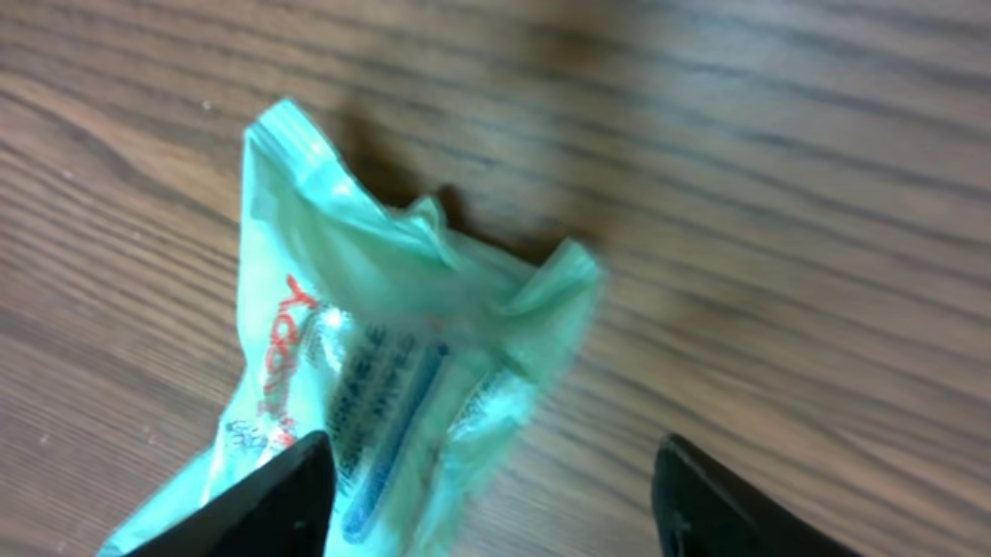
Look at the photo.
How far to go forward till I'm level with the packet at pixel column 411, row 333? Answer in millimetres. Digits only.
9

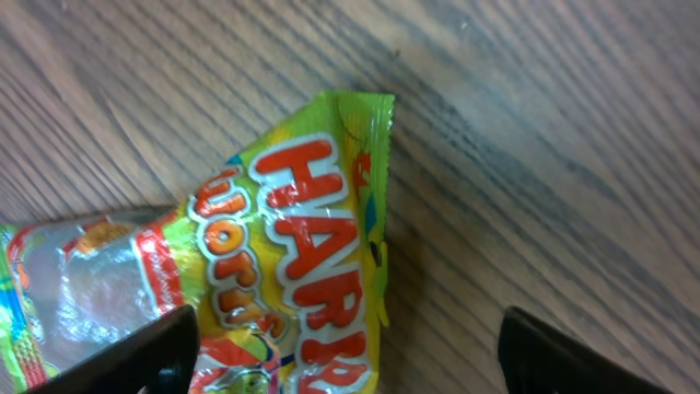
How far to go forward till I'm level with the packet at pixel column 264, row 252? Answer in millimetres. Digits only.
8

